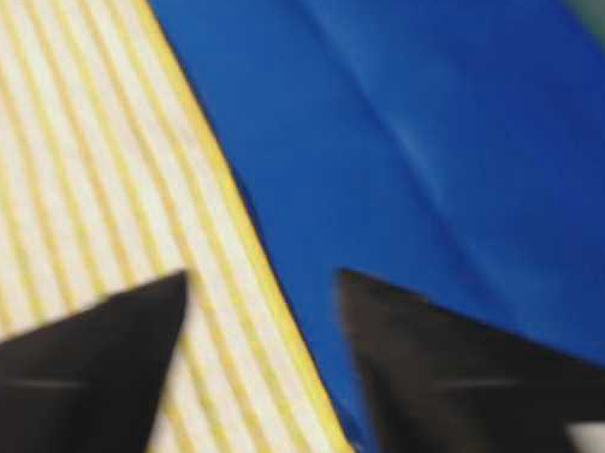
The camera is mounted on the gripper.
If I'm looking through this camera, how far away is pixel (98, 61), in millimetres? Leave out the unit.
405
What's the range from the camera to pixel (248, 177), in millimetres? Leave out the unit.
365
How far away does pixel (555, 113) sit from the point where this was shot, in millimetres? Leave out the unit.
384
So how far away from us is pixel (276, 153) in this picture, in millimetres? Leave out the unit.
373
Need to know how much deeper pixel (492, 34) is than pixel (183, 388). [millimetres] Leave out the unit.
102
